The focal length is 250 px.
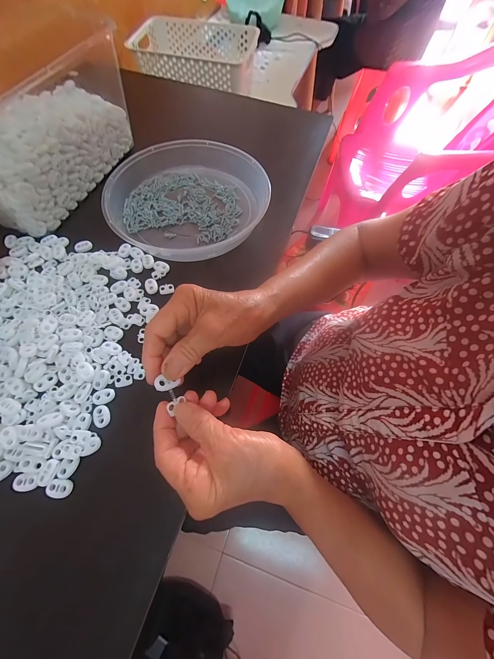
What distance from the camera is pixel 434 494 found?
0.580 ft

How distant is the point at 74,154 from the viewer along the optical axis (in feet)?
1.150

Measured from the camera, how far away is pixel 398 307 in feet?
0.798

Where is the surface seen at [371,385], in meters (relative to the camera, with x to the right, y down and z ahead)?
(0.119, 0.054, 0.236)

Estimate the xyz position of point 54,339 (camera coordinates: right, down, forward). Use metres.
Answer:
(-0.224, 0.012, 0.288)

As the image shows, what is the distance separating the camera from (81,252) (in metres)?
0.348

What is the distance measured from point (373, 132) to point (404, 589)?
4.557ft

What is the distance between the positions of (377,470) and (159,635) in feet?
3.055

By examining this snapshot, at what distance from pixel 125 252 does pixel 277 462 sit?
327mm

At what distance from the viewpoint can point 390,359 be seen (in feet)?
0.733

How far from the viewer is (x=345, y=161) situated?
0.985 meters

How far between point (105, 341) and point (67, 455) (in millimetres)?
119

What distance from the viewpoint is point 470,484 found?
16.1 centimetres

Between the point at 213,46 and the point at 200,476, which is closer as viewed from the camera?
the point at 200,476

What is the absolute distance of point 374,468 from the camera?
229 mm

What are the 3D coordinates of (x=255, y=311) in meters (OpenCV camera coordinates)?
(0.008, -0.016, 0.218)

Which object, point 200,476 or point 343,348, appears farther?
point 343,348

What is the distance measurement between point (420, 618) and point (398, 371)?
19.9 cm

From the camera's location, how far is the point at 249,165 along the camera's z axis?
0.398 m

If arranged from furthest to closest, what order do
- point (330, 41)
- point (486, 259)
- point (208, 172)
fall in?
point (330, 41) → point (208, 172) → point (486, 259)

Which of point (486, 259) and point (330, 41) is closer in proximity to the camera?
point (486, 259)

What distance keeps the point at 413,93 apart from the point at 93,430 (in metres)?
1.604

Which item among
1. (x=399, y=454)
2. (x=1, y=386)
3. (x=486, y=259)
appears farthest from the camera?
(x=1, y=386)
